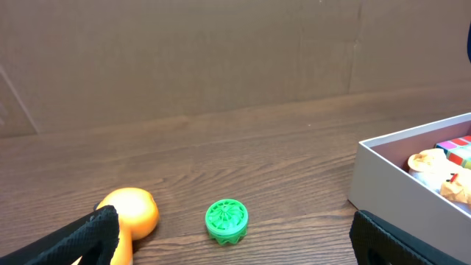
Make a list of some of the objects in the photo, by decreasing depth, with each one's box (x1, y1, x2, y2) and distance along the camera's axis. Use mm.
- green plastic object: [205, 199, 248, 245]; 277 mm
- yellow plastic toy: [97, 188, 159, 265]; 267 mm
- white cardboard box: [349, 113, 471, 264]; 254 mm

